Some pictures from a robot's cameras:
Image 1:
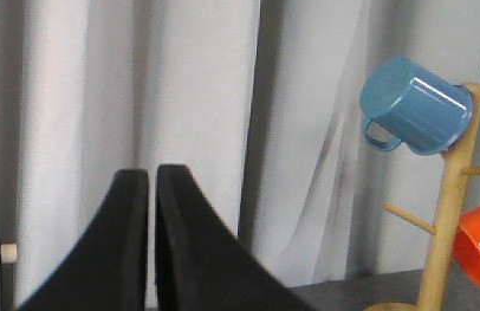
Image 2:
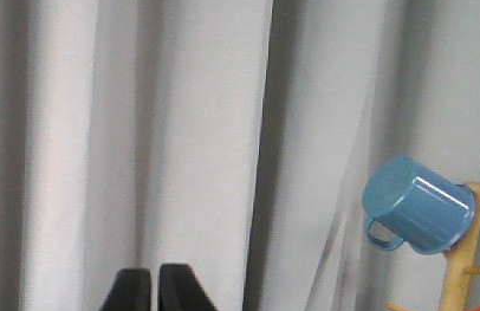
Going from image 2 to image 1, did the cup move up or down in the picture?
up
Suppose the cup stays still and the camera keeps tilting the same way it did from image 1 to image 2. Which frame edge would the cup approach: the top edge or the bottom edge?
the bottom edge
